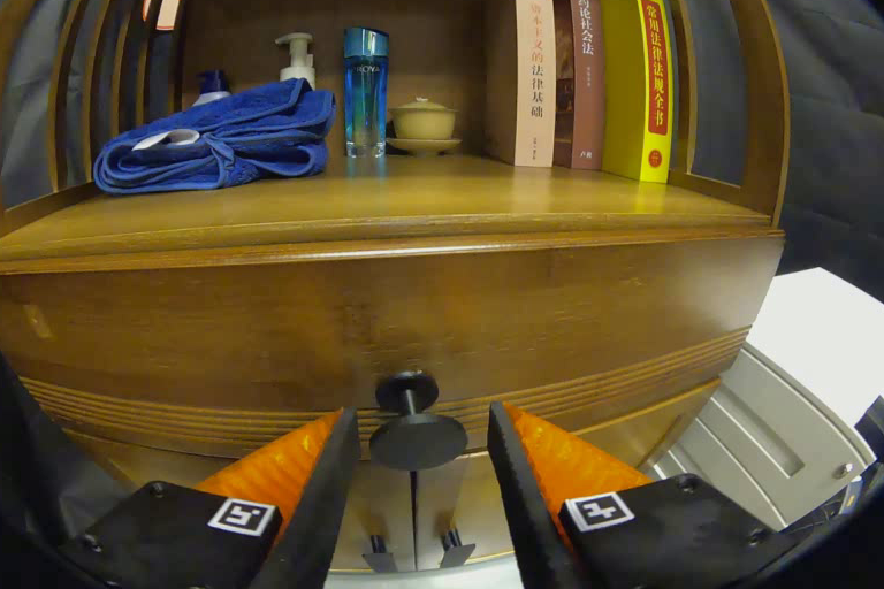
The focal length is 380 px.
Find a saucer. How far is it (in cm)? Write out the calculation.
Location: (425, 147)
Edges: (393, 147), (455, 147)
Apparent size = 455 - 393 = 62 px
Actual size: about 6.8 cm
Distance from the camera = focal length * actual size / apparent size = 380 * 6.8 / 62 = 41.7 cm
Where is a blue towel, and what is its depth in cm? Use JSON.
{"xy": [261, 127], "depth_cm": 21.9}
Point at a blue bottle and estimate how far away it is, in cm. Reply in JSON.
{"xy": [364, 109], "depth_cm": 38.7}
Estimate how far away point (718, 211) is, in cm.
17.9
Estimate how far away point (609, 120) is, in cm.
30.8
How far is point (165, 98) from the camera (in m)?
0.335
